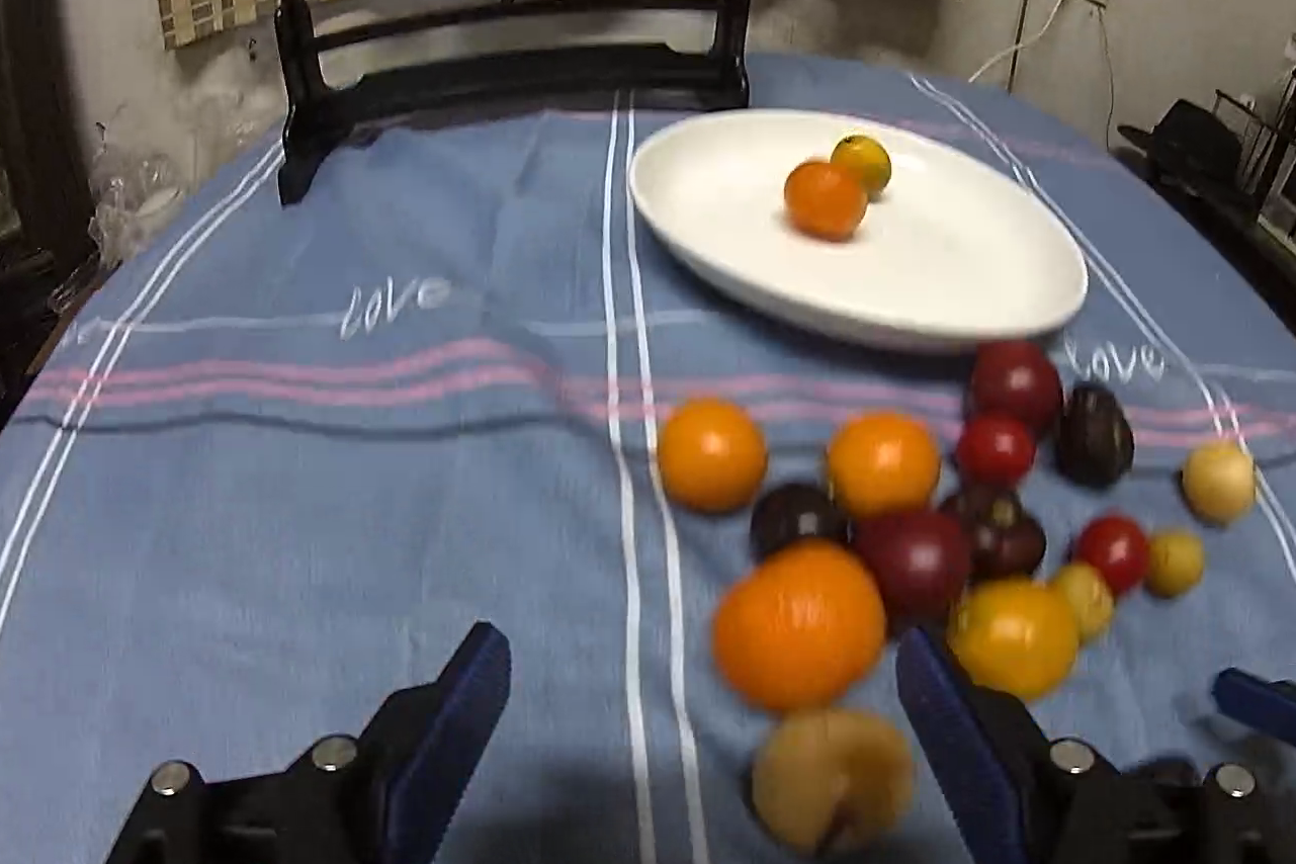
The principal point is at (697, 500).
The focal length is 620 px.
Relative to the camera, what is the 3D location of the small orange mandarin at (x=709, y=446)? Give three values in millimetres along the axes x right, y down, z forward. Answer: (3, -6, 191)
